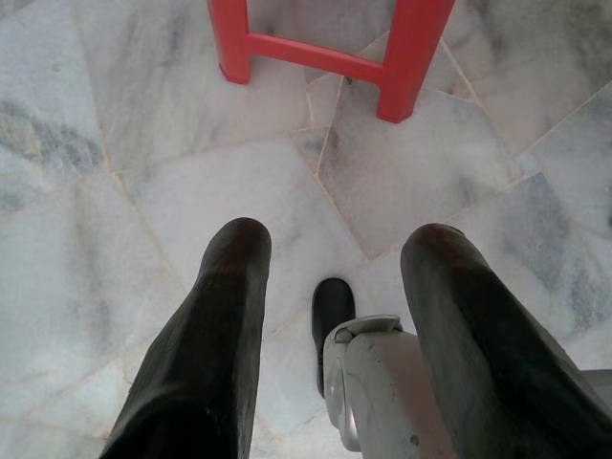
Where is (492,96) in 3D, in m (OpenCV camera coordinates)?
(0.323, -0.238, 0.680)

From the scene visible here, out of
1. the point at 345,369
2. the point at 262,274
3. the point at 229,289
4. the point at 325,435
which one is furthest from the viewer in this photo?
the point at 325,435

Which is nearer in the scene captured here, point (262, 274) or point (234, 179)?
point (262, 274)

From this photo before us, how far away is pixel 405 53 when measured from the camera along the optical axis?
1.621ft

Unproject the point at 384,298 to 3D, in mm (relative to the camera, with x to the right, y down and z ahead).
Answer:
(126, 113, 651)

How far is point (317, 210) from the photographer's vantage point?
2.174 ft

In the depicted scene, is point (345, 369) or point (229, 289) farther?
point (345, 369)

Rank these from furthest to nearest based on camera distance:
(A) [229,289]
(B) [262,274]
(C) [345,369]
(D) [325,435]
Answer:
(D) [325,435]
(C) [345,369]
(B) [262,274]
(A) [229,289]

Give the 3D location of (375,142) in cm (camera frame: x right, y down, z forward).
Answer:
(11.4, -15.4, 67.2)

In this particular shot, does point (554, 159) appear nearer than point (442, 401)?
No

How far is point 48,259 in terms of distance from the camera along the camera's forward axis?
66.5 centimetres

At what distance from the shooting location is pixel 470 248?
89 millimetres

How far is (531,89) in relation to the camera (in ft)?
2.24

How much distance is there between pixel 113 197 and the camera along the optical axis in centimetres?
67.0

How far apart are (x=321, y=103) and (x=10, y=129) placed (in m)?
0.55

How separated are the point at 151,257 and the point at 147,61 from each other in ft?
1.15

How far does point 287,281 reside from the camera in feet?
2.15

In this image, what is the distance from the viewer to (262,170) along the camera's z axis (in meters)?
0.67

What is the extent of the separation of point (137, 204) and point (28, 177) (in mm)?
202

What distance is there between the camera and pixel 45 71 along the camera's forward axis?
0.69 m

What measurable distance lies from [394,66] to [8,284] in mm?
720

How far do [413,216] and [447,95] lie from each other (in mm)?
225

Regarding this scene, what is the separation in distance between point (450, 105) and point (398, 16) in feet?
0.92
